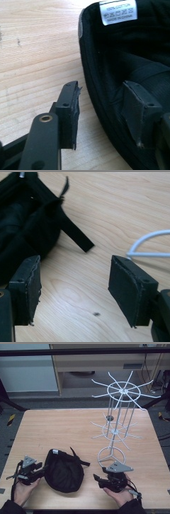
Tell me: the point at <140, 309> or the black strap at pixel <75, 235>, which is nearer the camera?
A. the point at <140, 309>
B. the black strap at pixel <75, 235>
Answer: A.
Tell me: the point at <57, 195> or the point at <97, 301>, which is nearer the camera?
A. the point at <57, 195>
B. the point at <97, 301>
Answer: B.
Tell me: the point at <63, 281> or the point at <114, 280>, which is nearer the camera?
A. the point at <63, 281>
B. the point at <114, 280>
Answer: B.
